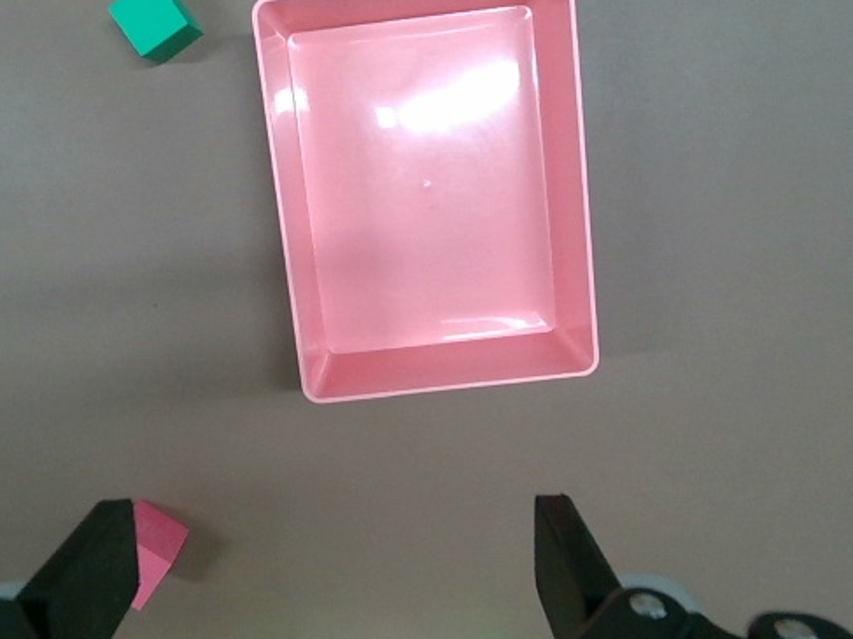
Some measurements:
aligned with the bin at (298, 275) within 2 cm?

no

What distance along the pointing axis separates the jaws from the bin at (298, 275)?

Approximately 410 mm.

